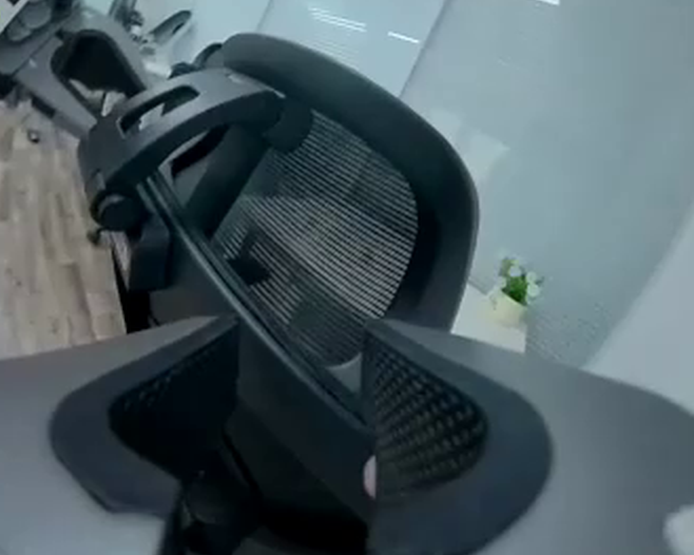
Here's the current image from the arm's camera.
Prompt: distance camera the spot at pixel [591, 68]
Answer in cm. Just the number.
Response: 73.9

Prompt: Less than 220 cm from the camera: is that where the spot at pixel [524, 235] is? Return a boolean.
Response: true

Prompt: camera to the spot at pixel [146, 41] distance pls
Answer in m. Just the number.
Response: 1.538

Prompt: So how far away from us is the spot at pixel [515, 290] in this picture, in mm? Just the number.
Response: 888

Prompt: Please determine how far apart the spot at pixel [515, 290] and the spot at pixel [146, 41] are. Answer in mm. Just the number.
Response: 2567

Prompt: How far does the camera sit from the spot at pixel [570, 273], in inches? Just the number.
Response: 36.9

